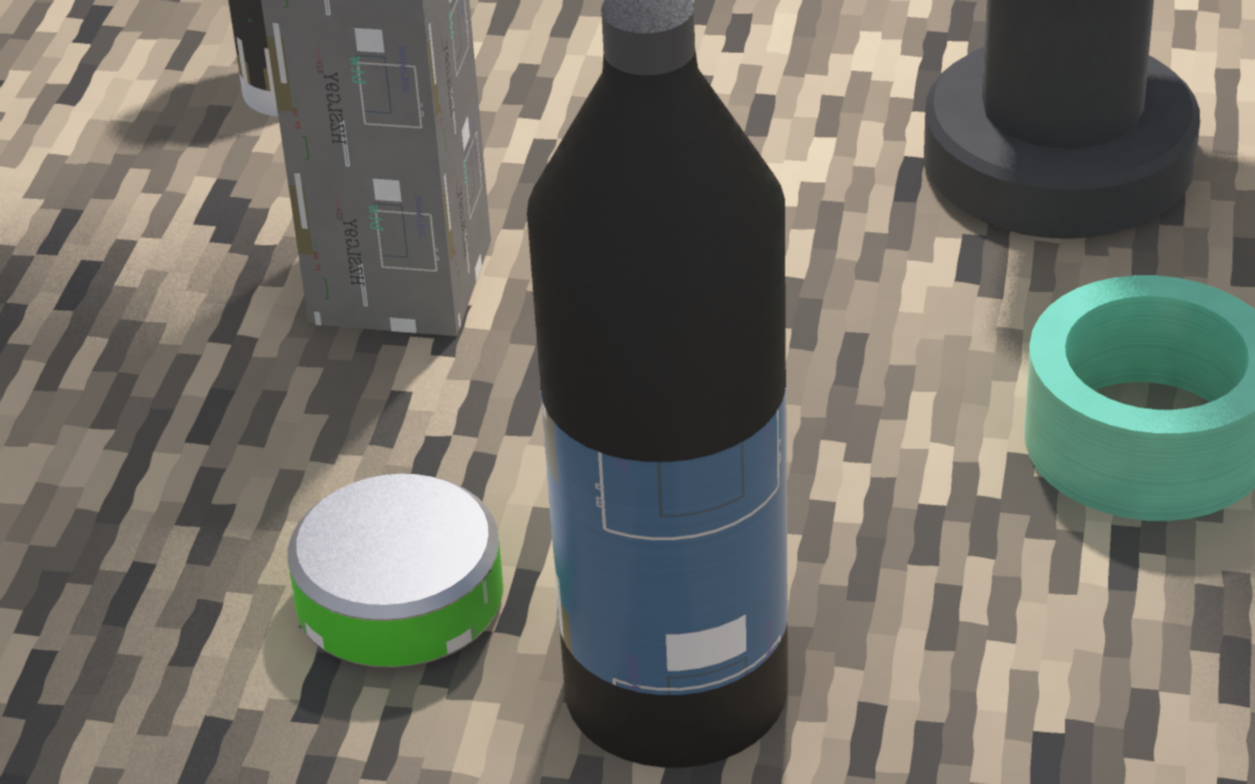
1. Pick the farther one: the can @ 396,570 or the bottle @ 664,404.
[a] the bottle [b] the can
[b]
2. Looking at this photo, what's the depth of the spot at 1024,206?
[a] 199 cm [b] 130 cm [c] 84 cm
[b]
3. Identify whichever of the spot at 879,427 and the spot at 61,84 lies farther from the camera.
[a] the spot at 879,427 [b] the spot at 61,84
[b]
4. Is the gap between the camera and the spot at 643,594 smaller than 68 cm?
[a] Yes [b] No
[b]
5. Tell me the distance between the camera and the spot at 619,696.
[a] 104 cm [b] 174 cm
[a]
